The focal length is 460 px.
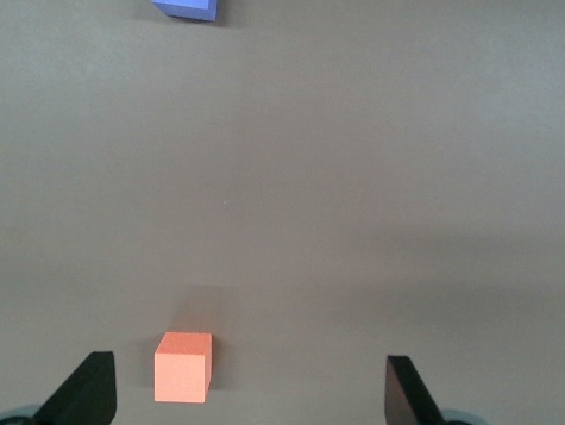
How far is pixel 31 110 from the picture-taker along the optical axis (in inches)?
21.36

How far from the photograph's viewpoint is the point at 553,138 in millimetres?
564

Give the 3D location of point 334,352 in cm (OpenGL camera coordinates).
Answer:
(6.9, -18.6, -61.7)

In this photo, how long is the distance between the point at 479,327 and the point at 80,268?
0.527 meters

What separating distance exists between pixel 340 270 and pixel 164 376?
251 mm

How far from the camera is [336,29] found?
532mm

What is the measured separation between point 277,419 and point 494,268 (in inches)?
13.92

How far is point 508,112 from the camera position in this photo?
21.90 inches

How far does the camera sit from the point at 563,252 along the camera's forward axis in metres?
0.596

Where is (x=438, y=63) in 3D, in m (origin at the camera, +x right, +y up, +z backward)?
(0.186, 0.178, -0.542)

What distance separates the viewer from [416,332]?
2.015 feet

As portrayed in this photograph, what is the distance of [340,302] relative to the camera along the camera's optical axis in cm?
60.3

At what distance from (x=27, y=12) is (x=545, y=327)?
75.9 centimetres

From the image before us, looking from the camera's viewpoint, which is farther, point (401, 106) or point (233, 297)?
point (233, 297)

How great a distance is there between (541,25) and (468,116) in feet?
0.444

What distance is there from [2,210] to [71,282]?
122 millimetres

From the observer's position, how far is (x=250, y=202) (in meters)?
0.572

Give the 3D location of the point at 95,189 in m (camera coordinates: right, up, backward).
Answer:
(-0.229, 0.028, -0.564)

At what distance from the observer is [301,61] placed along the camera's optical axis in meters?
0.538

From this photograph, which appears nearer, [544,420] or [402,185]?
[402,185]

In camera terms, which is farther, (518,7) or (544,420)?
(544,420)
